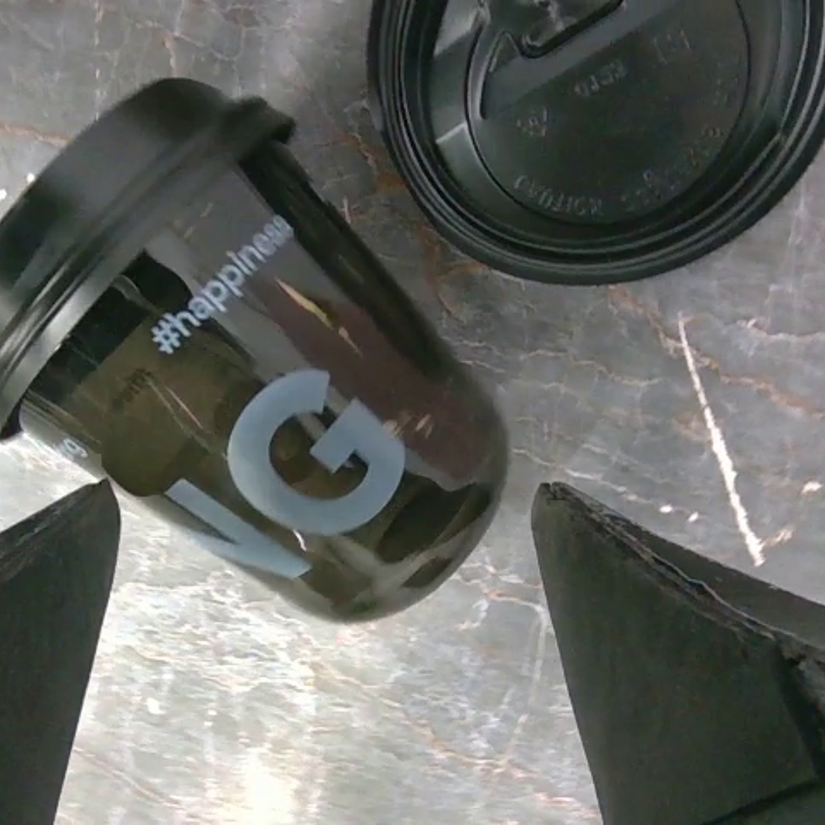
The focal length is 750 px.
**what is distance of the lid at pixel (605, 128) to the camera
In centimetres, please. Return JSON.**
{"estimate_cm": 16.3}

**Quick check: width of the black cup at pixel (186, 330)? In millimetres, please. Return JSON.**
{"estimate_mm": 67}

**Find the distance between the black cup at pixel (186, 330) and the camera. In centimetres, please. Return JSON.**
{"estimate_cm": 12.3}

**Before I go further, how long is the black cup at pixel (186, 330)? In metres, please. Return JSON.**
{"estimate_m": 0.107}

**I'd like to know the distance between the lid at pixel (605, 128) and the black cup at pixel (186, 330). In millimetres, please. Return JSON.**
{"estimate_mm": 106}

